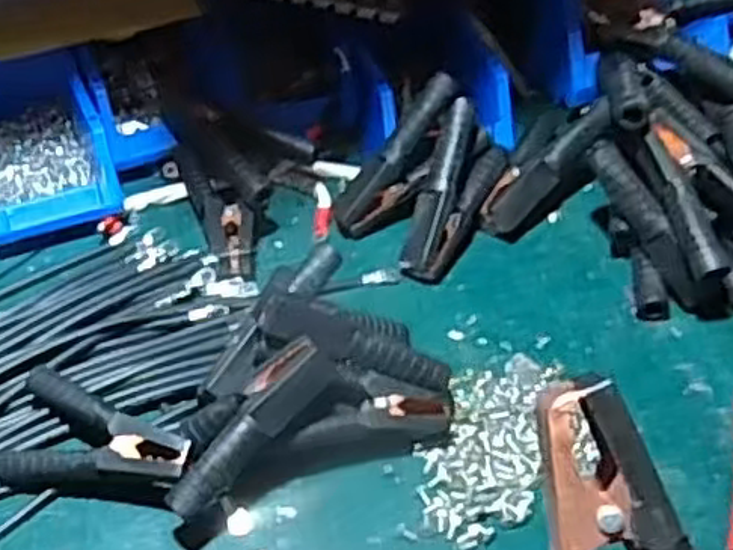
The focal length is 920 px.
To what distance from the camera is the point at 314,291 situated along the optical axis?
0.654 m

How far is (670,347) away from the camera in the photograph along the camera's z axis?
29.16 inches

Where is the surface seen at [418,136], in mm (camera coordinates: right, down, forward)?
(36, -108, 771)

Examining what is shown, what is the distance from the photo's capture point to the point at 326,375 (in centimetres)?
59.5

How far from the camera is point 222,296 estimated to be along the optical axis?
2.373 ft

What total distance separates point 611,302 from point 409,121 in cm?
21.2

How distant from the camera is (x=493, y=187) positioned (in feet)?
2.647

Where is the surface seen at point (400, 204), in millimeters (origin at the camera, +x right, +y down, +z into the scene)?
(24, -56, 785)

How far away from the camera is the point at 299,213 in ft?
2.607

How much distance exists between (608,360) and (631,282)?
3.30 inches

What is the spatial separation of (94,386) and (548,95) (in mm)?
506

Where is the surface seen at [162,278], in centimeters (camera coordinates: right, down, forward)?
(-16.2, 0.2, 71.8)

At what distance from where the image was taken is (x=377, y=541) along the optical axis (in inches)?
23.67

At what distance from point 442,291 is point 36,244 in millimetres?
334

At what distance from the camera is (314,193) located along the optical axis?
80.6 cm

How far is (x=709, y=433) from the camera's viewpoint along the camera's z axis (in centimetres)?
69.0
